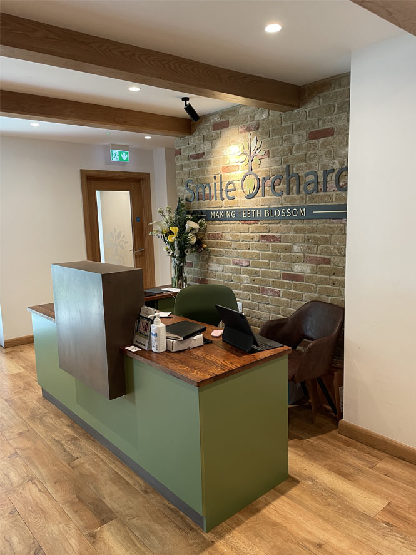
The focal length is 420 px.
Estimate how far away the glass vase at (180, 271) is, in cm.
447.7
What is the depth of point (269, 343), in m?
2.432
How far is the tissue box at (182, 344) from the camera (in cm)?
236.3
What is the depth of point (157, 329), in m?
2.326
